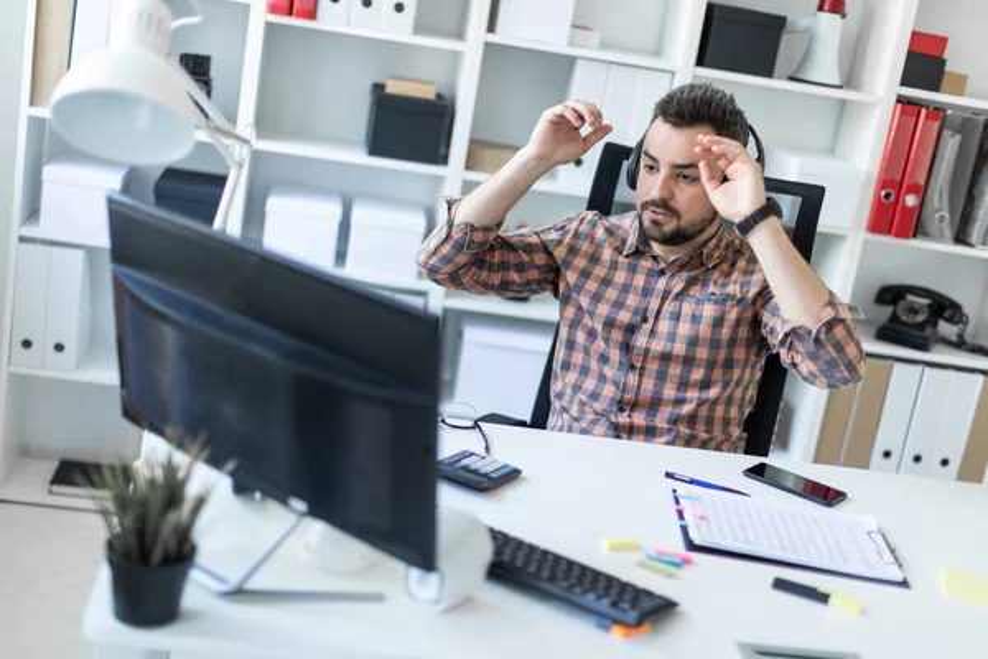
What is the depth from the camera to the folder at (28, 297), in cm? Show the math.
Opposite edges: (34, 243), (25, 368)
True size across the view: about 30.8 cm
Size in pixels = sqrt((34 - 25)^2 + (368 - 243)^2) = 125 px
Focal length: about 1250 px
Distance = focal length * true size / size in pixels = 1250 * 30.8 / 125 = 308.0 cm
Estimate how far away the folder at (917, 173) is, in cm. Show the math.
Opposite edges: (932, 108), (900, 237)
True size across the view: about 33.3 cm
Size in pixels = sqrt((932 - 900)^2 + (237 - 108)^2) = 133 px
Distance = focal length * true size / size in pixels = 1250 * 33.3 / 133 = 313.0 cm
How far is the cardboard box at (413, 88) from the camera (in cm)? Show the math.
Opposite edges: (383, 84), (437, 92)
True size across the view: about 13.5 cm
Size in pixels = sqrt((437 - 383)^2 + (92 - 84)^2) = 55 px
Distance = focal length * true size / size in pixels = 1250 * 13.5 / 55 = 306.8 cm
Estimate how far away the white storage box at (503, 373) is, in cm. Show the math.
Opposite edges: (507, 317), (495, 412)
True size across the view: about 24.4 cm
Size in pixels = sqrt((507 - 495)^2 + (412 - 317)^2) = 96 px
Distance = focal length * true size / size in pixels = 1250 * 24.4 / 96 = 317.7 cm
